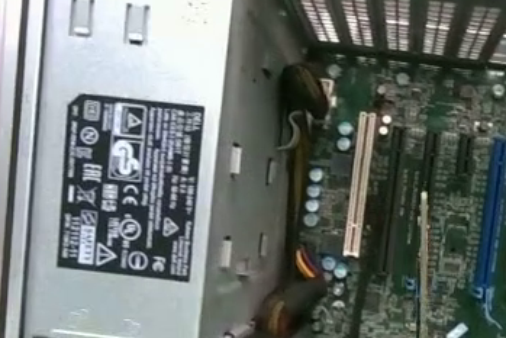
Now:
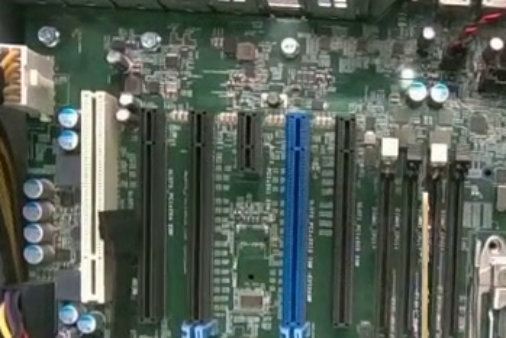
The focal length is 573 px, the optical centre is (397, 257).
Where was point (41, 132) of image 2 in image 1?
[321, 136]
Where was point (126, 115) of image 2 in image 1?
[386, 130]
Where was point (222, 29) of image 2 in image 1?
[452, 75]
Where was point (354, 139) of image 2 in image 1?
out of view
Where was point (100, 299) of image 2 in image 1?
[356, 255]
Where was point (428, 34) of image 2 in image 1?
out of view
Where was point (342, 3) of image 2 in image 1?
out of view
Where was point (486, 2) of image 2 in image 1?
out of view
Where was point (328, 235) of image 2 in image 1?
out of view
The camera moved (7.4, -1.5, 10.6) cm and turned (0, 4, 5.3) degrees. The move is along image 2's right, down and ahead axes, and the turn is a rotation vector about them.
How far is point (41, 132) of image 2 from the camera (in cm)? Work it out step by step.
In image 1: (321, 136)
Lens distortion: small
Corrected for the turn = (321, 136) rotated by (0, -4, -5.3) degrees = (269, 144)
Parallax in x = 269 - 41 = 228 px
Pixels from centre = 269 - 397 = -128 px
Depth = (focal length × move right - pixels from centre × move ahead) / parallax = (573 × 7.4 - (-128) × 10.6) / 228 = (4240.2 - (-1356.8)) / 228 = 5597 / 228 = 24.5 cm
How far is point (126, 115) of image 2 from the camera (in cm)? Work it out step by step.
In image 1: (386, 130)
Lens distortion: small
Corrected for the turn = (386, 130) rotated by (0, -4, -5.3) degrees = (334, 133)
Parallax in x = 334 - 126 = 208 px
Pixels from centre = 334 - 397 = -63 px
Depth = (focal length × move right - pixels from centre × move ahead) / parallax = (573 × 7.4 - (-63) × 10.6) / 208 = (4240.2 - (-667.8)) / 208 = 4908 / 208 = 23.6 cm
